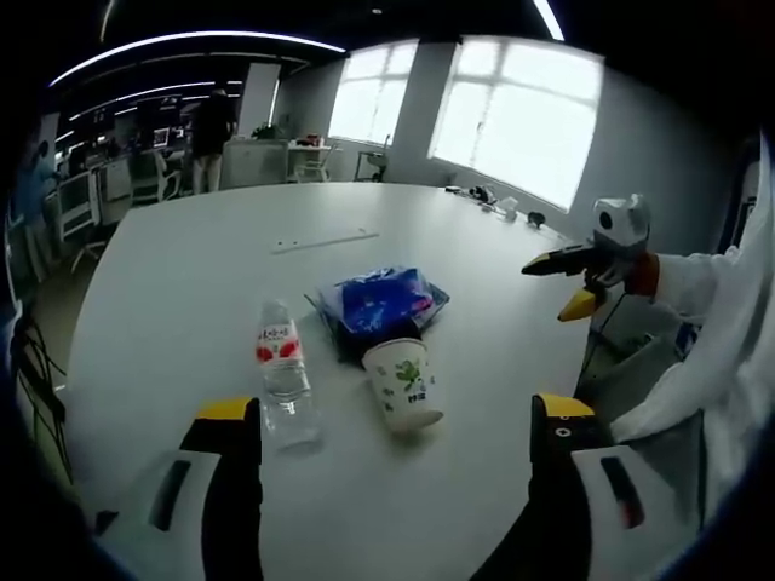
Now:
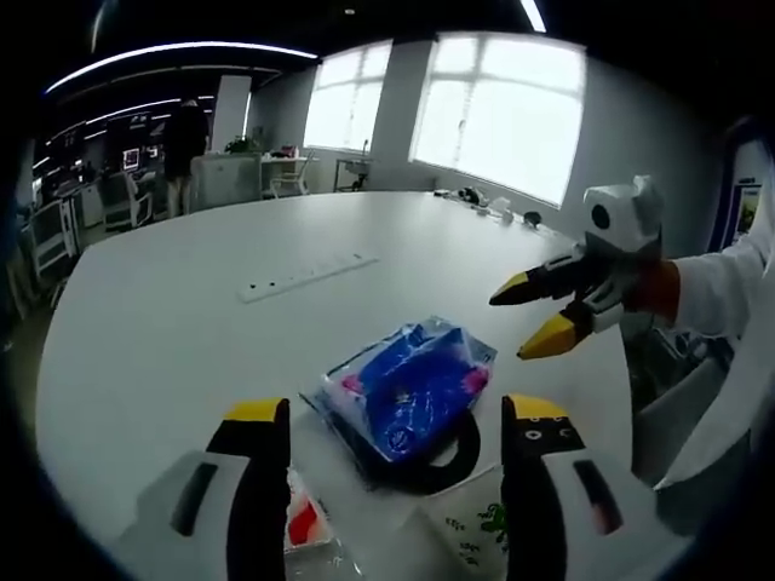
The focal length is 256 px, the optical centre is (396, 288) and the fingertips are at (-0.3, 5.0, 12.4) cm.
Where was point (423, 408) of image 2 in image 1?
[380, 310]
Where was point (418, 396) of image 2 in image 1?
[379, 304]
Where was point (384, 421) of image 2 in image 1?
[353, 312]
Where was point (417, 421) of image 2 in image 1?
[375, 317]
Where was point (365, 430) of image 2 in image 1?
[341, 316]
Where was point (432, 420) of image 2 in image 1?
[385, 318]
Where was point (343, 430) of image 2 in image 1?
[328, 318]
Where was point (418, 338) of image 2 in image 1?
[389, 273]
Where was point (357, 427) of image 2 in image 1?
[337, 315]
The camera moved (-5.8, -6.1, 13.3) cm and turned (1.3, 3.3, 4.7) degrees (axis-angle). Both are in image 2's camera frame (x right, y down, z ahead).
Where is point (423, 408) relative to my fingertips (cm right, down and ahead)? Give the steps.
Match in image 1: (380, 310)
Lens distortion: too large to triangulate
Depth ≈ 19.7 cm
Right of the camera ≈ 2.3 cm
Down from the camera ≈ 10.0 cm
From the fingertips = (right, down, depth) - fingertips = (2.3, 10.0, 19.7) - (-0.3, 5.0, 12.4) = (2.6, 5.0, 7.3) cm
Would closing now pinch that exact spot? no
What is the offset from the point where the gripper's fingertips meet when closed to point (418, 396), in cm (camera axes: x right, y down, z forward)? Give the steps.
Match in image 1: (379, 304)
Lens distortion: too large to triangulate
Depth ≈ 20.6 cm
Right of the camera ≈ 1.9 cm
Down from the camera ≈ 9.3 cm
From the fingertips = (right, down, depth) - fingertips = (1.9, 9.3, 20.6) - (-0.3, 5.0, 12.4) = (2.2, 4.3, 8.2) cm
Would closing now pinch that exact spot? no
